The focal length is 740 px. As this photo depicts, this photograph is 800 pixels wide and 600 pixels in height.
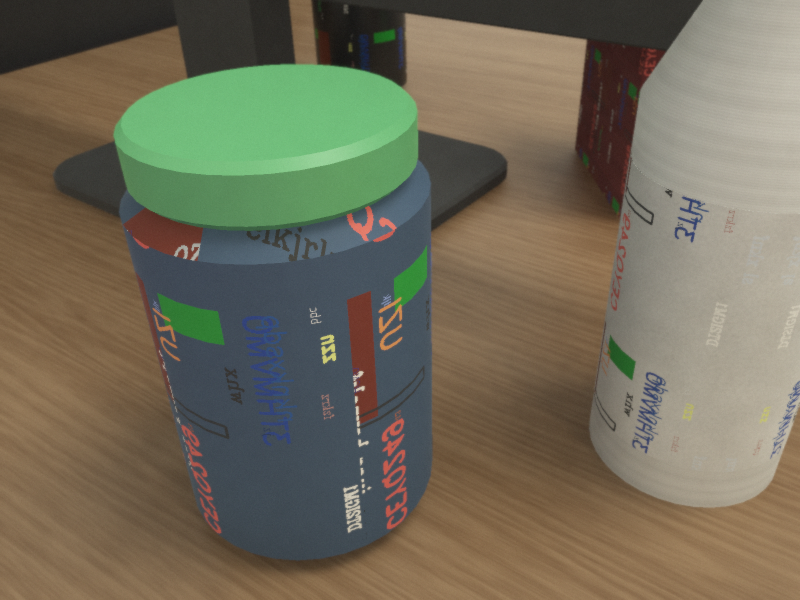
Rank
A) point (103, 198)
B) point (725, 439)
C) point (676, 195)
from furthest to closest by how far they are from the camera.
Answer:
point (103, 198) → point (725, 439) → point (676, 195)

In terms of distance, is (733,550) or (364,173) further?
(733,550)

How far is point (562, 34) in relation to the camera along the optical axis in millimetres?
277

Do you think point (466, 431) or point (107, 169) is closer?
point (466, 431)

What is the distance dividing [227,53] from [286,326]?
0.242 m

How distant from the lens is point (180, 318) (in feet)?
0.531

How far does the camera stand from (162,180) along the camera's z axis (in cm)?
14.6

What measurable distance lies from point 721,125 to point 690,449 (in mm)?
93

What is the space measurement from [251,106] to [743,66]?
0.108 meters

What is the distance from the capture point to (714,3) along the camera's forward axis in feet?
0.544

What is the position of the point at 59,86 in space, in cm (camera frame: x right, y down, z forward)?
(-26.7, -16.7, 58.0)

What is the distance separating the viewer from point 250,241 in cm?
14.9

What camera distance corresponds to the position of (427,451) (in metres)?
0.214

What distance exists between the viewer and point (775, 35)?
0.509ft

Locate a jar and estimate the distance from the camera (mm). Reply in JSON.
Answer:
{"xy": [288, 297], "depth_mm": 153}

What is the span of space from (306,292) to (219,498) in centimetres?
7.4

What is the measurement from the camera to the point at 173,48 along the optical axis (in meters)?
0.664

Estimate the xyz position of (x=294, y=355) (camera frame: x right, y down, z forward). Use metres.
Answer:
(-0.023, 0.012, 0.162)
